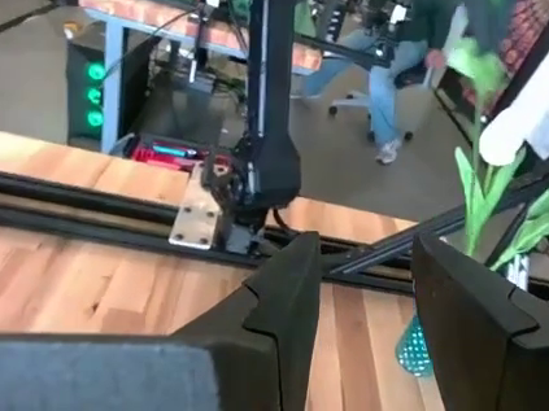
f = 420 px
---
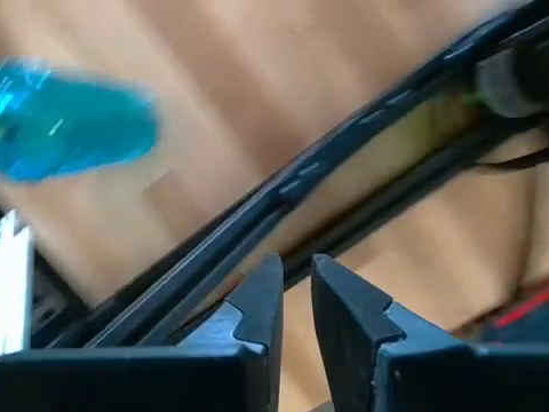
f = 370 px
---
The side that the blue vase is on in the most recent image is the left.
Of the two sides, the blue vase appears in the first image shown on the right.
